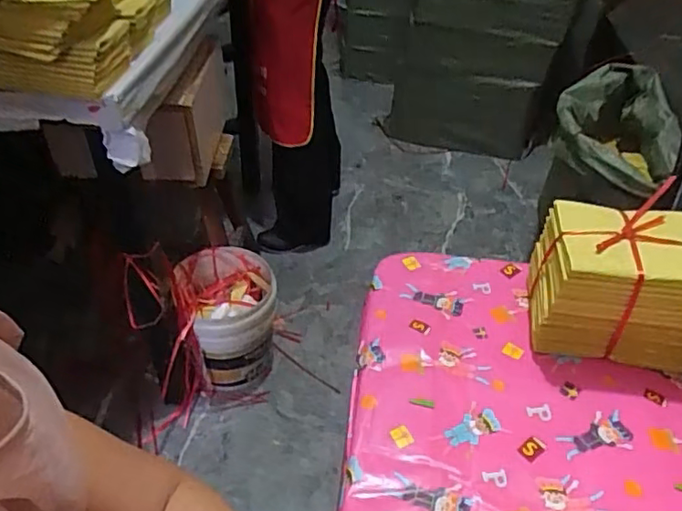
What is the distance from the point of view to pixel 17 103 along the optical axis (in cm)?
92.5

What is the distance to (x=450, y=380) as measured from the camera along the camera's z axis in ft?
2.084

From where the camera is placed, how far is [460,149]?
2.208 meters

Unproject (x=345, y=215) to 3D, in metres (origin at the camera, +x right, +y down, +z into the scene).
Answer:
(0.016, -0.133, 2.027)

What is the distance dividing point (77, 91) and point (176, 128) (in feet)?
1.284

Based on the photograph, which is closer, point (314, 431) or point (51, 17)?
point (51, 17)

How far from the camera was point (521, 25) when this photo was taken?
203.6 cm

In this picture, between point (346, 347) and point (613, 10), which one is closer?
point (346, 347)

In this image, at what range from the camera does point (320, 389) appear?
59.47 inches

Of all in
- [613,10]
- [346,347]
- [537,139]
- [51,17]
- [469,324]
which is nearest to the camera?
[469,324]

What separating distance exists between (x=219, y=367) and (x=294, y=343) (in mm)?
243

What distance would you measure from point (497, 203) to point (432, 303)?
1387mm

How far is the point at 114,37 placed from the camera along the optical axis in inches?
36.70

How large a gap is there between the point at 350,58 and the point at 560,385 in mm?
2352

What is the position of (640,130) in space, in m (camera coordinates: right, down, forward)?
(0.830, -0.345, 1.648)

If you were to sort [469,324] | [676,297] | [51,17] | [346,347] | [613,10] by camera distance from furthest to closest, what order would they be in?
1. [613,10]
2. [346,347]
3. [51,17]
4. [469,324]
5. [676,297]

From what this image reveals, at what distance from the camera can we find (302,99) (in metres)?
1.613

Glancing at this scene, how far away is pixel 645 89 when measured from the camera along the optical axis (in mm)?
1593

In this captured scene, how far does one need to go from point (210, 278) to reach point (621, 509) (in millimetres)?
1164

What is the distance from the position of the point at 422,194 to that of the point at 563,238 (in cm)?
147.1

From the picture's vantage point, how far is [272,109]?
166.4 centimetres

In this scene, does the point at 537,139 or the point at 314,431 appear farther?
the point at 537,139

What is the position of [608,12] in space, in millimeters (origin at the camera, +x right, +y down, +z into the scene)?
(1039, -945, 2313)
